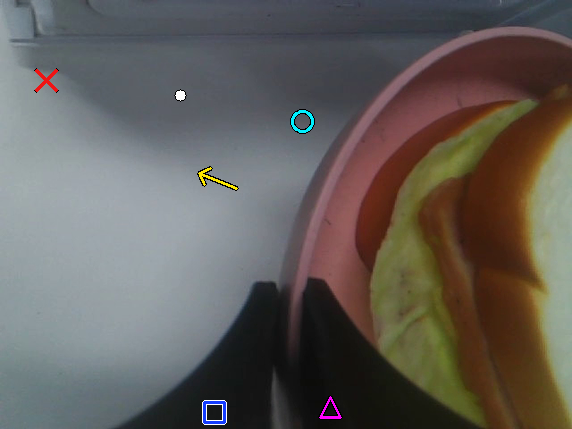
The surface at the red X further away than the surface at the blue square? yes
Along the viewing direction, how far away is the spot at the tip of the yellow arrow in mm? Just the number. 264
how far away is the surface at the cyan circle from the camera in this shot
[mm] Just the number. 302
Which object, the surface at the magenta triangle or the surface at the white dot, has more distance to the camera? surface at the white dot
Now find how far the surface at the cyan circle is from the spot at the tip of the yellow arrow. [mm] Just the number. 82
